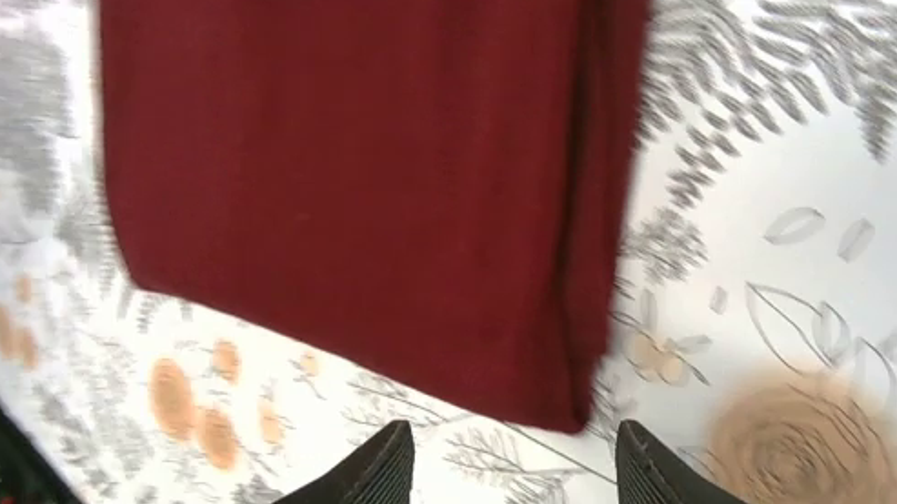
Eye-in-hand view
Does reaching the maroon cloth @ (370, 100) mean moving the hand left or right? left
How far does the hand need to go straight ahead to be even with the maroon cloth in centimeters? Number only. 11.5
